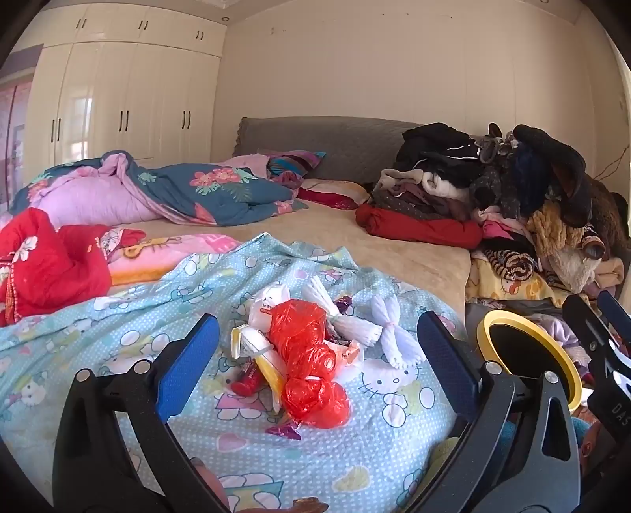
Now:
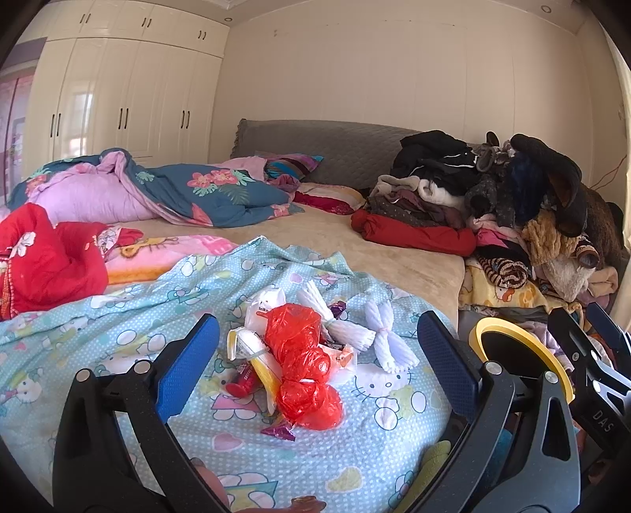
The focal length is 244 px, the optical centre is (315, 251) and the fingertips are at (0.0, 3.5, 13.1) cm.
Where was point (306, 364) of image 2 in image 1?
[311, 361]
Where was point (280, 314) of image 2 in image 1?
[284, 311]
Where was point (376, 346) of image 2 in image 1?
[383, 341]
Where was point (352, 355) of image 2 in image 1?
[358, 351]
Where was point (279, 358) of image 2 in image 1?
[283, 355]
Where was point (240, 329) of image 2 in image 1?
[243, 327]
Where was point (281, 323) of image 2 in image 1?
[285, 320]
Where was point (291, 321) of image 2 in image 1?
[295, 318]
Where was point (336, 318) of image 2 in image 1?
[342, 314]
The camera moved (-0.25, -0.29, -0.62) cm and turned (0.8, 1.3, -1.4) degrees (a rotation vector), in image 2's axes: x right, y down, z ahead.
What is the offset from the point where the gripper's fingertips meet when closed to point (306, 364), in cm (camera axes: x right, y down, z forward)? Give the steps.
In image 1: (311, 361)
Lens distortion: small
Without the rotation = (311, 361) rotated by (-0.8, -1.3, 1.4) degrees = (303, 365)
Shift in x = 303 − 306 = -3 px, too small to triangulate
Depth ≈ 22.7 cm
Right of the camera ≈ -0.8 cm
Down from the camera ≈ 11.5 cm
From the fingertips = (right, down, depth) − fingertips = (-0.8, 11.5, 22.7) − (0.0, 3.5, 13.1) = (-0.8, 8.0, 9.6) cm
Between the fingers? no
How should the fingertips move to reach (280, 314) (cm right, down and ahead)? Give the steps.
In image 1: (284, 311)
Lens distortion: small
Without the rotation = (284, 311) rotated by (-0.8, -1.3, 1.4) degrees = (277, 314)
Shift in x = 277 − 280 = -3 px, too small to triangulate
Depth ≈ 27.5 cm
Right of the camera ≈ -4.1 cm
Down from the camera ≈ 7.4 cm
From the fingertips = (right, down, depth) − fingertips = (-4.1, 7.4, 27.5) − (0.0, 3.5, 13.1) = (-4.1, 3.9, 14.4) cm
Between the fingers? no
